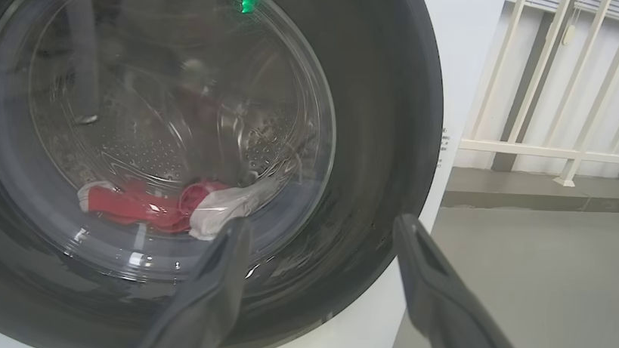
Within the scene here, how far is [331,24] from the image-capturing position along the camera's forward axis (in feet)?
0.949

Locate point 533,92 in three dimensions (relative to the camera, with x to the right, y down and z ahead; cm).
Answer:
(87.6, -31.9, 139.5)

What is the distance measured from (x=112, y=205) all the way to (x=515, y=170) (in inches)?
67.65

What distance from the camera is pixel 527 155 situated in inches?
63.75

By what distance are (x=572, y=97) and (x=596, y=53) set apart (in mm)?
181

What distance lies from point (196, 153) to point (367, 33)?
245 mm

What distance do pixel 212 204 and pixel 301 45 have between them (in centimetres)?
22.8

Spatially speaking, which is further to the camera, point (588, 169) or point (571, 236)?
point (588, 169)

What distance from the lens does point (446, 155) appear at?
39.7cm

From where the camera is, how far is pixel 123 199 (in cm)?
42.0

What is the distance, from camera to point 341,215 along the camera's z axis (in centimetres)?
36.8

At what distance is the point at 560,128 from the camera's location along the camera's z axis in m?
1.497

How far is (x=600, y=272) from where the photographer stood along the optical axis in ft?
3.488

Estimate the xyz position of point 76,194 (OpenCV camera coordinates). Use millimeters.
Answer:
(-250, 22, 400)

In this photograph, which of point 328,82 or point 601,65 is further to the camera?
point 601,65

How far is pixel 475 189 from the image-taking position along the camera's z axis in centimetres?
143.3

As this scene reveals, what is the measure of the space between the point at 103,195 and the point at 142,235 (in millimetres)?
61

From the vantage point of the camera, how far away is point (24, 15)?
274mm

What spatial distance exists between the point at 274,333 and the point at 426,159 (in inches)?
9.23

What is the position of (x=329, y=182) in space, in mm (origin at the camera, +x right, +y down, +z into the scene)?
(20, 9, 367)

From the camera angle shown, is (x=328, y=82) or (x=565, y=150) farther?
(x=565, y=150)

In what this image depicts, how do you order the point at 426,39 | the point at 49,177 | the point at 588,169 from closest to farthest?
the point at 426,39, the point at 49,177, the point at 588,169

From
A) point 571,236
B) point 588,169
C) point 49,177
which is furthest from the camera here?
point 588,169
